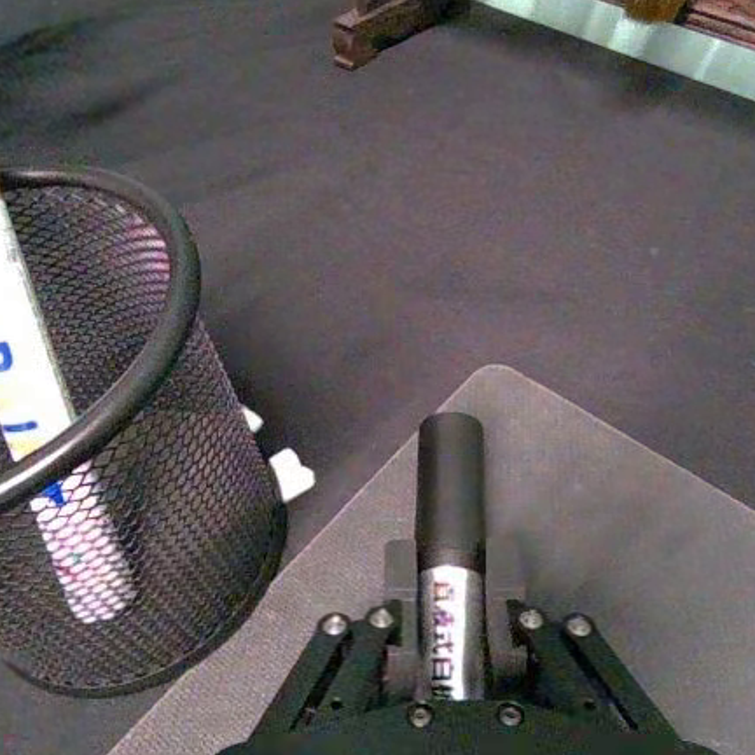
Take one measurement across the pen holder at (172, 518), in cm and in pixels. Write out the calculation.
True size ≈ 12.4 cm
Edges: (75, 173), (75, 692)
Size in pixels = 692 − 173 = 519 px
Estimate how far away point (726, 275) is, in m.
0.259
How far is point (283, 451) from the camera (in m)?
0.212
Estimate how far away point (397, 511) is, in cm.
19.9
